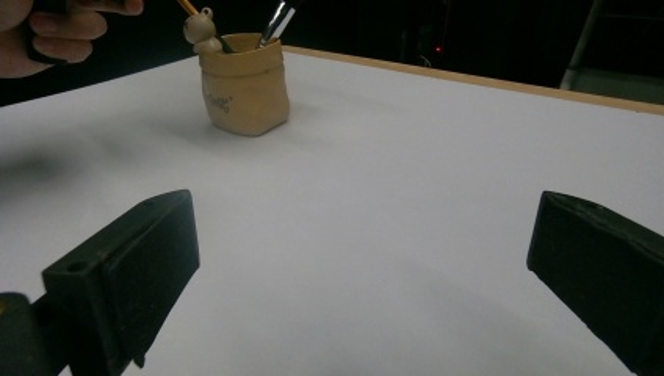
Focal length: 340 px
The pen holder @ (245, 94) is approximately 7.8 centimeters in width.
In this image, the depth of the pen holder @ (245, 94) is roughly 29.7 centimeters.
